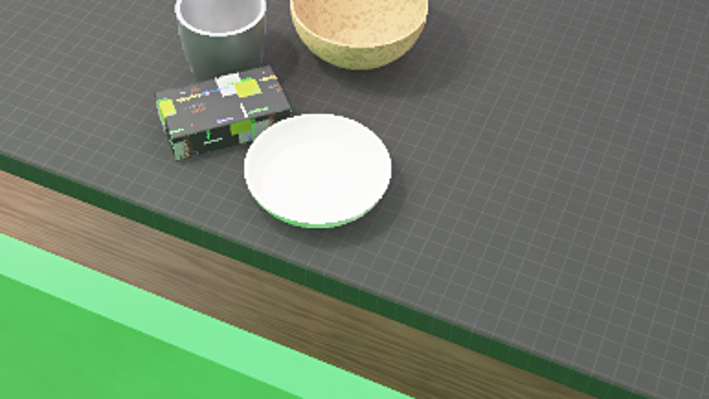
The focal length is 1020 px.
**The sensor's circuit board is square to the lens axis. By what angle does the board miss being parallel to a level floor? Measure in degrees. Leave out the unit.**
40

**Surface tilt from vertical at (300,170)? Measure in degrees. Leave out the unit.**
90

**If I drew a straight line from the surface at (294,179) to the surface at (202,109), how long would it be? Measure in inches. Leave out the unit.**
4.3

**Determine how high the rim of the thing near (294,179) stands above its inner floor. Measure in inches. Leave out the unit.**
0.9

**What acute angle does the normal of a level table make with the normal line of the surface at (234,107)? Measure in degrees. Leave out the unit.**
0

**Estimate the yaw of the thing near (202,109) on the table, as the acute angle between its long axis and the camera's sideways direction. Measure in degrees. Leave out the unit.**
22

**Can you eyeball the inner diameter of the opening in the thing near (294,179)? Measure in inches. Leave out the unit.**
5.0

